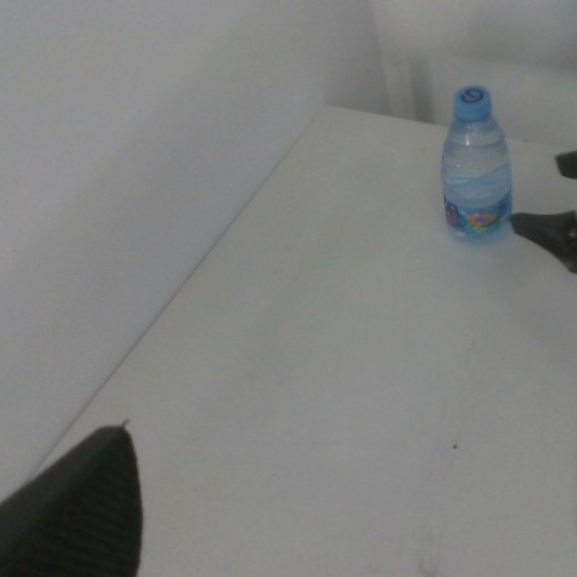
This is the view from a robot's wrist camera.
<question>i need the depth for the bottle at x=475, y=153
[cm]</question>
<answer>The depth is 62.3 centimeters.</answer>
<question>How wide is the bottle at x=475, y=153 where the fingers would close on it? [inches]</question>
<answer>Around 2.3 inches across.</answer>
